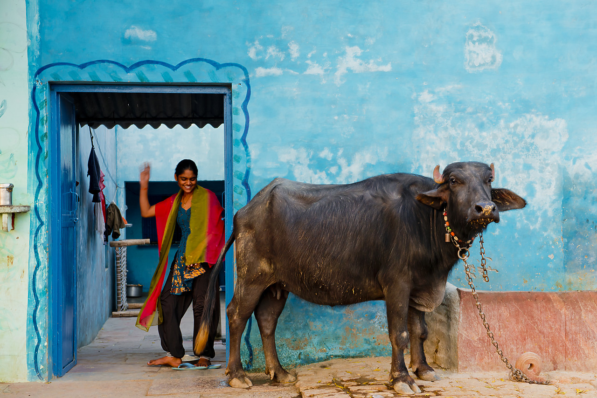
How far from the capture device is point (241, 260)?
414cm

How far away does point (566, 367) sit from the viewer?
3.96 meters

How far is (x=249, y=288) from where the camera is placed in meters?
4.12

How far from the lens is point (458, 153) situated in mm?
4820

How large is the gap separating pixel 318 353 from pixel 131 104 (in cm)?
326

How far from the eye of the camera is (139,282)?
1373 centimetres

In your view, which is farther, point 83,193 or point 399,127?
point 83,193

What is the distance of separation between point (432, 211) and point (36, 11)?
3615 mm

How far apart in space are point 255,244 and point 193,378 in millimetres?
1294

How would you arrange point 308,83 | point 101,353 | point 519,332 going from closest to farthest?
point 519,332, point 308,83, point 101,353

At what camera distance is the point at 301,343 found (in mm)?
4625

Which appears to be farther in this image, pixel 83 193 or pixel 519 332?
pixel 83 193

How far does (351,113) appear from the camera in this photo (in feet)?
15.6

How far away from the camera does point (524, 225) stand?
4836 millimetres

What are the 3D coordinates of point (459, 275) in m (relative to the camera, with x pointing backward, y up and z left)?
(-4.77, -0.70, -1.46)

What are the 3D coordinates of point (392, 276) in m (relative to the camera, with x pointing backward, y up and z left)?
(-3.73, -0.55, -0.67)

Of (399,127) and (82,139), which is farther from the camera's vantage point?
(82,139)

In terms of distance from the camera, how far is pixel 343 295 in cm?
395

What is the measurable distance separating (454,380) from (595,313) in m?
1.23

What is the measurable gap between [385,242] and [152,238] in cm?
1120

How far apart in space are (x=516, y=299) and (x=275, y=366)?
1932 mm

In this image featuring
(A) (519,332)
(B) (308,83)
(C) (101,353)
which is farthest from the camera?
(C) (101,353)

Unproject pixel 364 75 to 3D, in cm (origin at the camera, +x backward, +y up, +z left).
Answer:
(-475, 112, -60)
